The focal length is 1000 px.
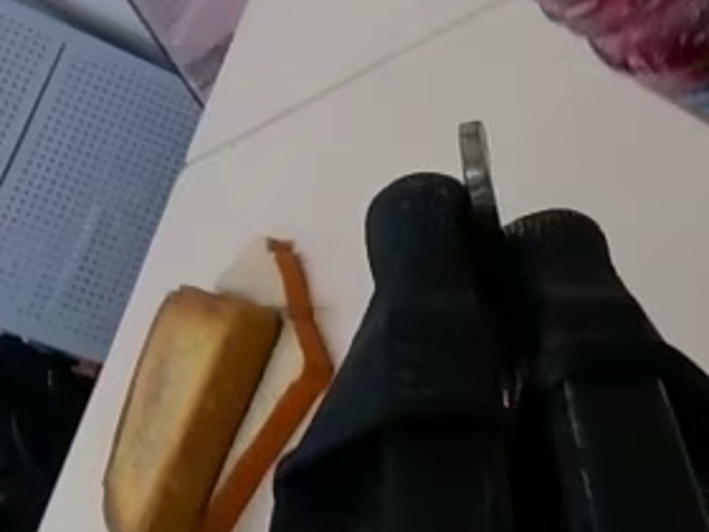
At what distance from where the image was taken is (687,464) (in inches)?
2.52

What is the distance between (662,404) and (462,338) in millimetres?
15

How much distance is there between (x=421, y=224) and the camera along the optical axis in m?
0.089

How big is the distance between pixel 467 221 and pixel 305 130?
0.441m

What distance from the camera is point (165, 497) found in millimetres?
406

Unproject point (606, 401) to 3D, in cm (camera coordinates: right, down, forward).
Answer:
(1.7, 0.9, 6.8)

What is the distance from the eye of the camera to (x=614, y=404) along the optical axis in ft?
0.223

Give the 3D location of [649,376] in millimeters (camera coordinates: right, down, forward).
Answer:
(21, 8, 71)

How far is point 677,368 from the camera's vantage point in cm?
7.2

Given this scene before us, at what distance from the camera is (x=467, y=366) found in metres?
0.071

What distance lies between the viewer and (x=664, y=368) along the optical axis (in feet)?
0.235

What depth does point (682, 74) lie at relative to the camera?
0.162m

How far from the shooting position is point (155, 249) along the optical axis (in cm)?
72.9

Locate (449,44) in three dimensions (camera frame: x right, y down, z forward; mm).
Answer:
(39, -91, 402)
